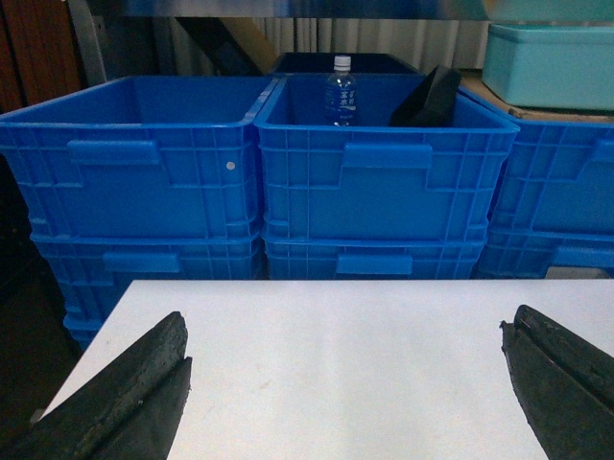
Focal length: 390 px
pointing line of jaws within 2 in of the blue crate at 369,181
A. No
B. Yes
A
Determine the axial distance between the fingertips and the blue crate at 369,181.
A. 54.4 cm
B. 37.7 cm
B
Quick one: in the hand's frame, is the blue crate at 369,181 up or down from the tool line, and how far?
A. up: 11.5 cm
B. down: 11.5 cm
B
